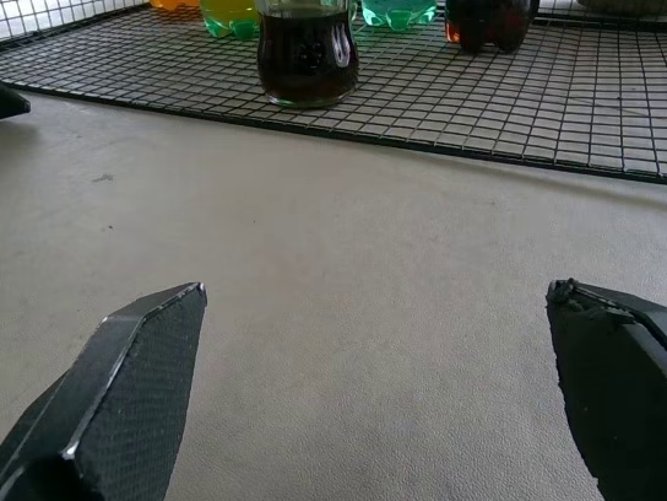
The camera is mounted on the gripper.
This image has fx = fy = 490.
For point (302, 356) and point (428, 62), whose distance to the camera is larger? point (428, 62)
Not the pixel distance, the real one: how far is point (432, 89) from point (391, 393) in millimeters? No need to be exact. Leave out the unit. 224
Check whether point (391, 393) lies at a greater depth than point (432, 89). Return a boolean. false
Tell me the distance from the viewpoint to point (20, 237). (Unit: millimeters) No need to be exact. Leave out the unit. 196
I wonder if point (164, 215) is further away from the camera than point (369, 300). Return a boolean. true
